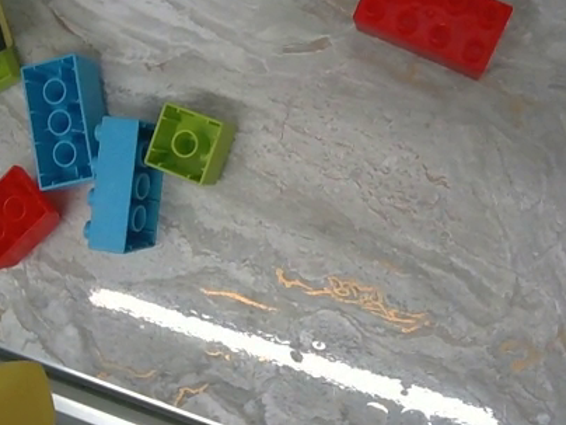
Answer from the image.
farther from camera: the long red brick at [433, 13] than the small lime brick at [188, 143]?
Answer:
no
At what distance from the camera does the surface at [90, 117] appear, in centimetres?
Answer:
27.5 centimetres
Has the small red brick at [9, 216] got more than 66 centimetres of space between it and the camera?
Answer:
no
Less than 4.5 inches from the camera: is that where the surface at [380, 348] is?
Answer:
no
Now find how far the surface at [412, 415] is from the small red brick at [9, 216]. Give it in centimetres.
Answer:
22.4 centimetres
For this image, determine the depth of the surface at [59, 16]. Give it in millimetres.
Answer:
298 millimetres
